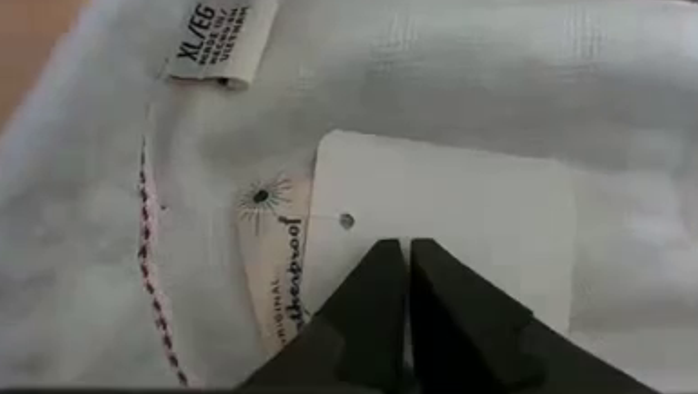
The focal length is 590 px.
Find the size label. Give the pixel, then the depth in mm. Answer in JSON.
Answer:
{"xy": [220, 35], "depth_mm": 110}

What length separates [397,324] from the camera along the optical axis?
0.074 meters

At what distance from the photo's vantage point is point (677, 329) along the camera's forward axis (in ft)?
0.343

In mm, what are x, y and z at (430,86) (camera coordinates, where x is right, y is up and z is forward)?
(15, 21, 108)

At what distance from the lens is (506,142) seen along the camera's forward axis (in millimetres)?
110

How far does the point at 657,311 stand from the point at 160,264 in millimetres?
89

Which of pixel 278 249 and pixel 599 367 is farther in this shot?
pixel 278 249

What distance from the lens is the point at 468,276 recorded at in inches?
3.48

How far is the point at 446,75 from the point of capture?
4.22 inches

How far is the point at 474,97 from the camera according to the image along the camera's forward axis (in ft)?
0.355

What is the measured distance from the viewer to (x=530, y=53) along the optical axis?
0.105 meters

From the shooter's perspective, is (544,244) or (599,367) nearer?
(599,367)

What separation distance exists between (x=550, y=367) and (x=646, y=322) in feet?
0.174

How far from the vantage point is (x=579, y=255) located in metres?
0.106

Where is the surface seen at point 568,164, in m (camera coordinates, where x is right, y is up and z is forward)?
(0.042, 0.006, 0.111)

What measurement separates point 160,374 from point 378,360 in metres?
0.054

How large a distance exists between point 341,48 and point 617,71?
1.99 inches
